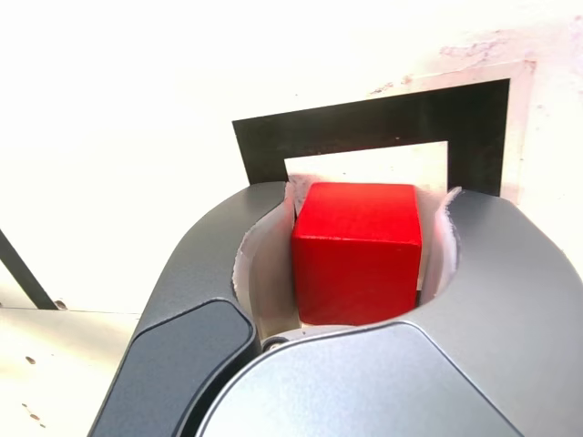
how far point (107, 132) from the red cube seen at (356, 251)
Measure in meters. 0.124 m.
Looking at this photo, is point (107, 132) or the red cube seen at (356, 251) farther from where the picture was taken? Point (107, 132).
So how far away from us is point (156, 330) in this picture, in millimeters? 70 mm.
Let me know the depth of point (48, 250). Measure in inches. 8.5 in.
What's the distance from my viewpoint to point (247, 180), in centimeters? 15.5 cm.
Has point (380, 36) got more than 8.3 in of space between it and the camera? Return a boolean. False
